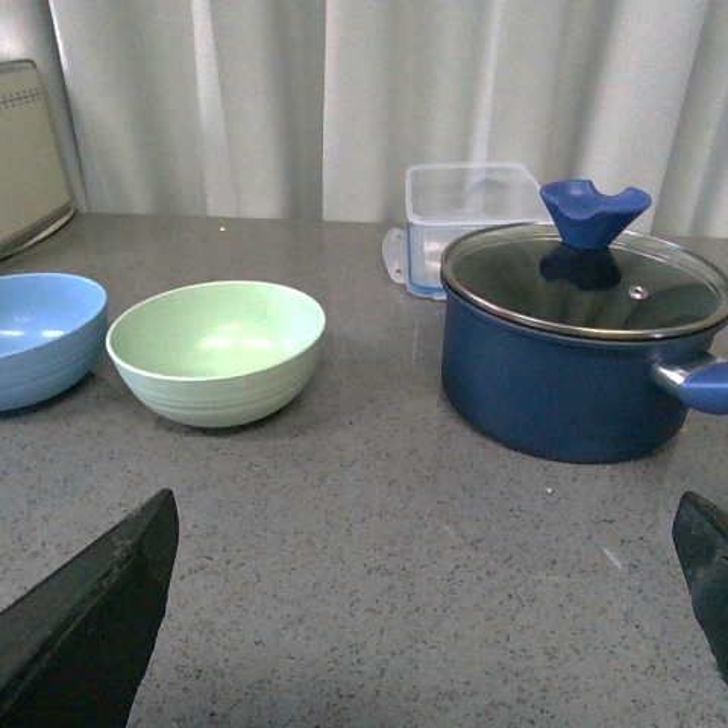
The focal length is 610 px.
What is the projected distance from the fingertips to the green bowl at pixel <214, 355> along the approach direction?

30.5 centimetres

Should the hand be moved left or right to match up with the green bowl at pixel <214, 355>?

left

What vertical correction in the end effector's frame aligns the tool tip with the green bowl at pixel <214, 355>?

down: 13.8 centimetres

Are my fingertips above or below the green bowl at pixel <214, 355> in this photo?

below

